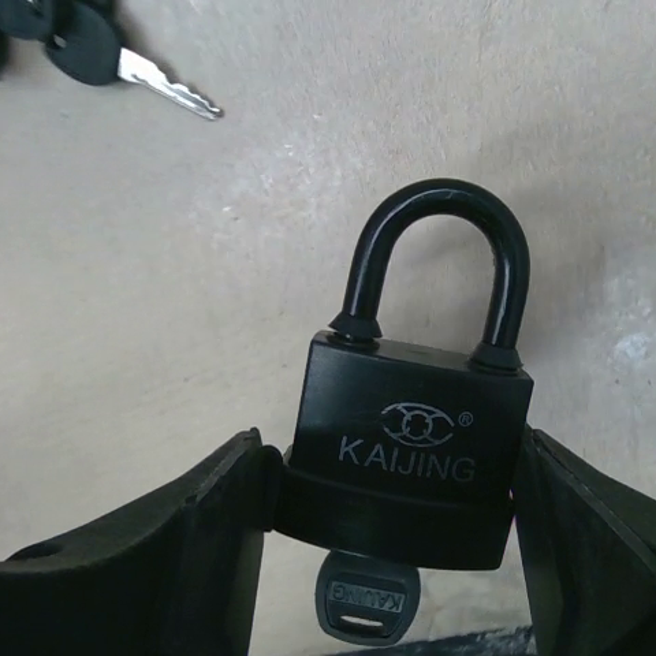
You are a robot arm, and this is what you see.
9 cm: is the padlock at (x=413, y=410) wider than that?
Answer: No
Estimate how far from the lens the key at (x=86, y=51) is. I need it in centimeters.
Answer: 17.2 cm
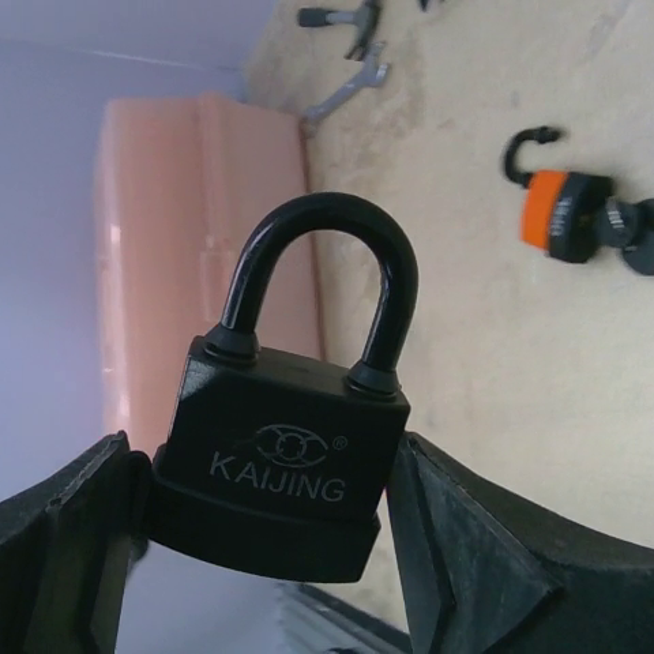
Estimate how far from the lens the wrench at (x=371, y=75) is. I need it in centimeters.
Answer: 51.4 cm
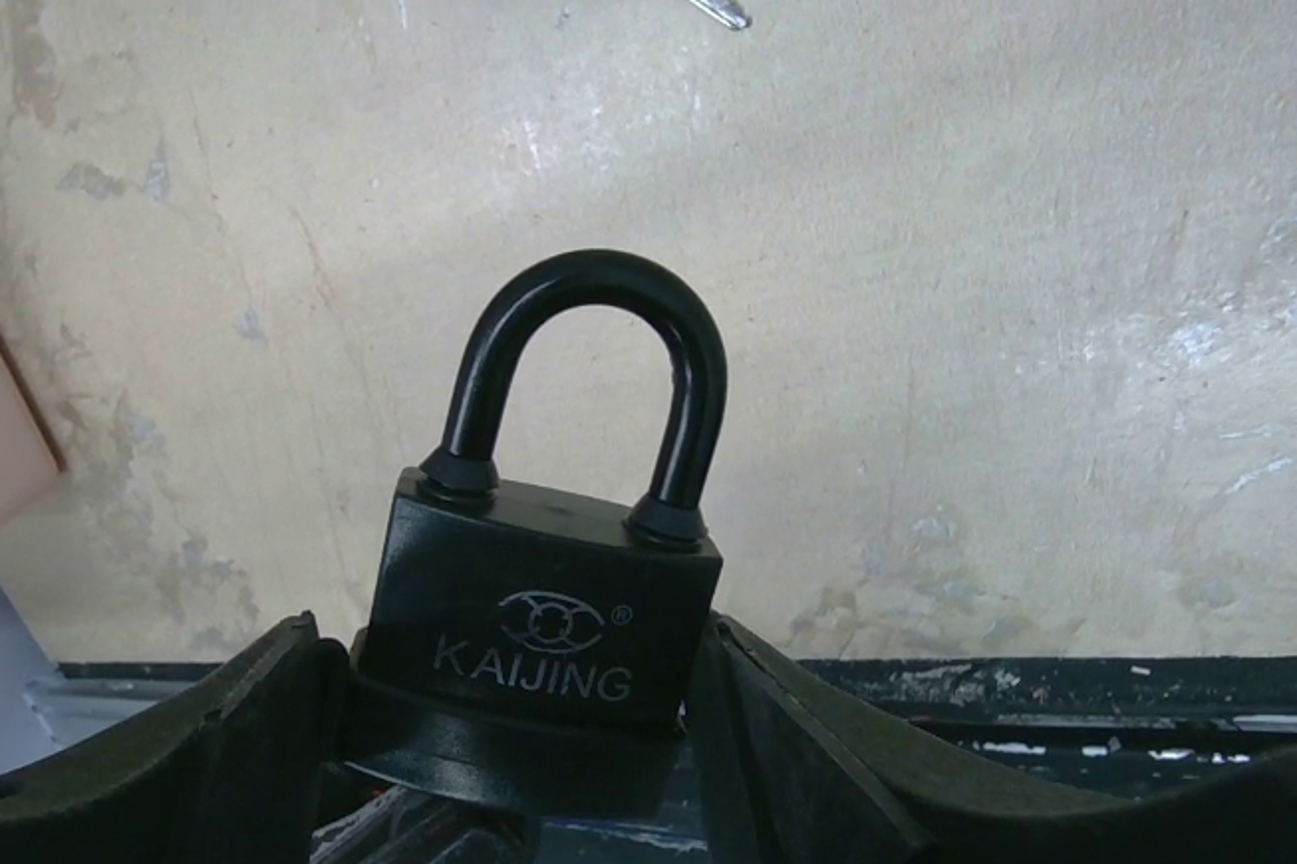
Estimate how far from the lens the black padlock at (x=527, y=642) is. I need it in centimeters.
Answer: 13.2 cm
